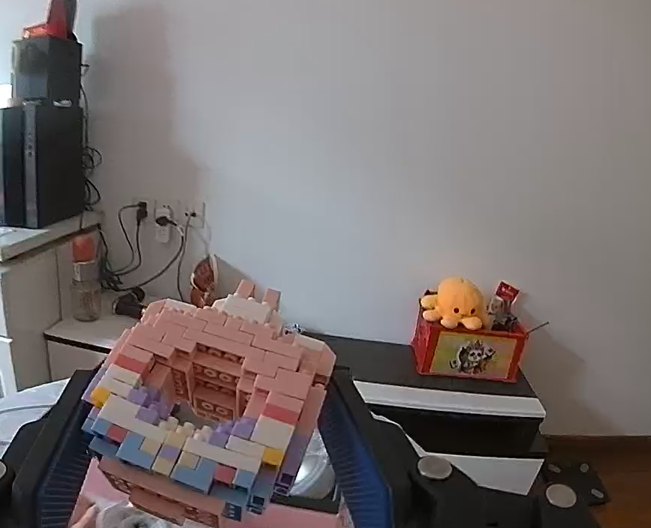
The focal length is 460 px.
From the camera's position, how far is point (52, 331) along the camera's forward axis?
3.842 ft

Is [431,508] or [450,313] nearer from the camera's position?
[431,508]

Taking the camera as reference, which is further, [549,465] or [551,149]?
[549,465]

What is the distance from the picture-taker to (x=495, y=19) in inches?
49.83

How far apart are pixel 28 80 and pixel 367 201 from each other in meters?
1.087

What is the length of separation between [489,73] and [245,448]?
1481 mm

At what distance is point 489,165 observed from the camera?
4.518 ft

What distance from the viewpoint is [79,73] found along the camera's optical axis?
4.027 feet

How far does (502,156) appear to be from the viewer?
4.488 ft

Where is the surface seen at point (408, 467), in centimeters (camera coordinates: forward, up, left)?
(8.3, -3.8, -1.8)

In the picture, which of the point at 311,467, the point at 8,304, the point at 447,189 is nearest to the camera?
the point at 311,467

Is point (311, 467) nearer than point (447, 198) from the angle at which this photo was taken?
Yes

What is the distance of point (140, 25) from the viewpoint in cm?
129.4

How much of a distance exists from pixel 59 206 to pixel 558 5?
69.35 inches

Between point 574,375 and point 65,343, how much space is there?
1.739 metres

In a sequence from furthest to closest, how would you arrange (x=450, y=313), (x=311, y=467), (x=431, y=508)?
(x=450, y=313) > (x=311, y=467) > (x=431, y=508)

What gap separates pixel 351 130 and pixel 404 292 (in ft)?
1.740

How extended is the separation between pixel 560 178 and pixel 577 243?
0.734ft

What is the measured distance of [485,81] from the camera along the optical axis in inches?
51.84

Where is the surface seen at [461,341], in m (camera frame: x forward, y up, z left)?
(1.284, -0.216, -0.398)

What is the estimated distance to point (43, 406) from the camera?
1.423 feet

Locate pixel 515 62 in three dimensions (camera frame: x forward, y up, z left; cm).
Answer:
(129.7, 62.0, -64.2)

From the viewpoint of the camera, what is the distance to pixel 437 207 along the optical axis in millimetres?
1412
